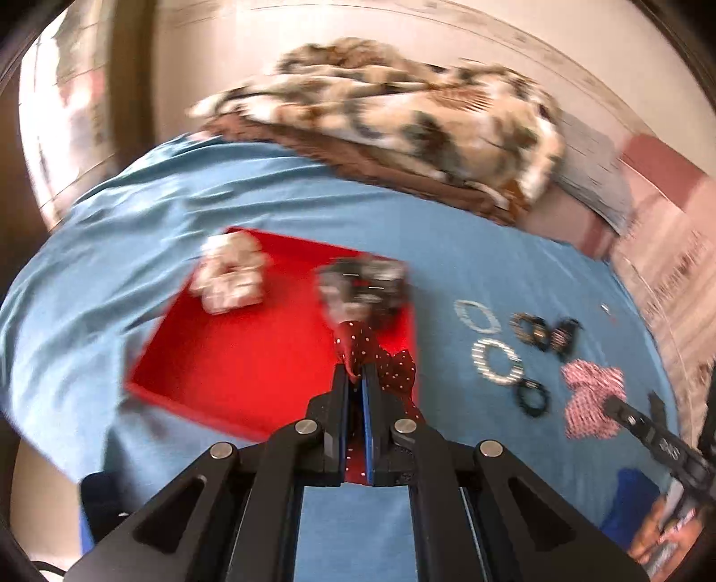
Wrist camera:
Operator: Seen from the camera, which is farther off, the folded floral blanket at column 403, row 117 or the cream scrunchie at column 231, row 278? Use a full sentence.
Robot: Comparing how far the folded floral blanket at column 403, row 117 and the cream scrunchie at column 231, row 278 are from the camera, the farther is the folded floral blanket.
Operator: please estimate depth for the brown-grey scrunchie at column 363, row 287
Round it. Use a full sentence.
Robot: Relative to the camera, the brown-grey scrunchie at column 363, row 287 sits at a depth of 11 inches.
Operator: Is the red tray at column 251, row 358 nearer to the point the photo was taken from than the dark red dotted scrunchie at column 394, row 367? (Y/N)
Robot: N
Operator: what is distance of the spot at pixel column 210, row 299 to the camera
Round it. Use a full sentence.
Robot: The camera sees the spot at pixel column 210, row 299 at a depth of 10 inches.
